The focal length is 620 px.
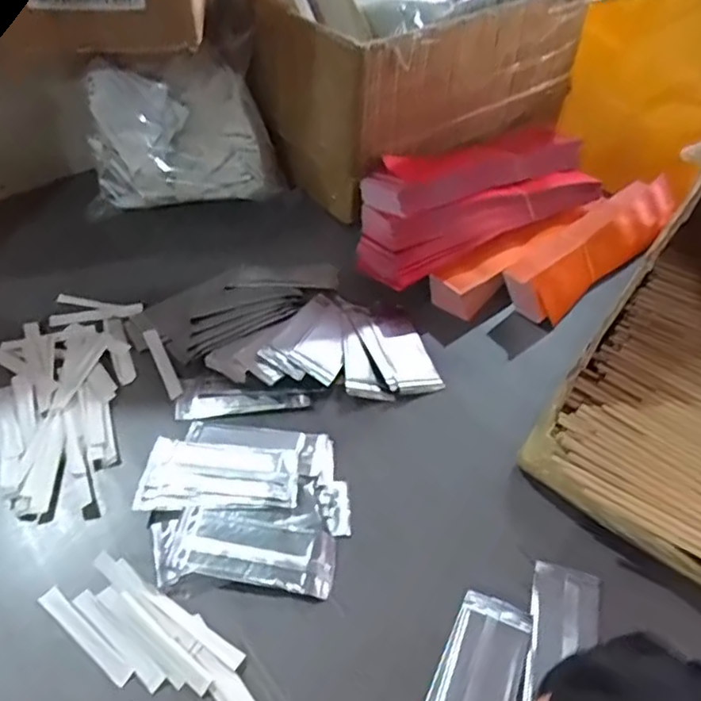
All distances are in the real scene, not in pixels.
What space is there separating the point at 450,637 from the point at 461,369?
0.260m

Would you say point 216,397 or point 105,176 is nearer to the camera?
point 216,397

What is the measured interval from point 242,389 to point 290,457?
93 millimetres

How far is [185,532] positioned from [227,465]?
63 mm

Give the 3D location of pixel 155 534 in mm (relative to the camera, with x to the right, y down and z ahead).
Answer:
(-146, 138, 469)

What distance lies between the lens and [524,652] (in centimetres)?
42.9

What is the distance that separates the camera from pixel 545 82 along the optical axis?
0.847 m

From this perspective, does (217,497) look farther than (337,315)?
No

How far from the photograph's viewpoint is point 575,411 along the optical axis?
0.509m

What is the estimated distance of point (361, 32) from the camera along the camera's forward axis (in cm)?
69.5

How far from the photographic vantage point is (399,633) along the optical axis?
17.50 inches

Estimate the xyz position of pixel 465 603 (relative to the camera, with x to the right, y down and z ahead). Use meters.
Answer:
(0.084, 0.183, 0.452)

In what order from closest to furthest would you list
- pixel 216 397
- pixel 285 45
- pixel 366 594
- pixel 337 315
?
pixel 366 594 < pixel 216 397 < pixel 337 315 < pixel 285 45

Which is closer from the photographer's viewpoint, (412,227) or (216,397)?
(216,397)

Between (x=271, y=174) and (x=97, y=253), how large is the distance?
232 millimetres

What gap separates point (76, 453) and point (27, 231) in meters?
0.336

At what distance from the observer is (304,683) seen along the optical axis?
0.414 meters

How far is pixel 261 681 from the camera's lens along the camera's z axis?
41.4 cm

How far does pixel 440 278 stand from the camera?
667 mm

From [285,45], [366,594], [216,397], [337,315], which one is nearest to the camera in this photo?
[366,594]

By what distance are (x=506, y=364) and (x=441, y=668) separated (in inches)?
11.84

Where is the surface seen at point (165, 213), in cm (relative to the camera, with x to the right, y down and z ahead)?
(-23.1, -17.0, 77.8)

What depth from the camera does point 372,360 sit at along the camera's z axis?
60.3 centimetres
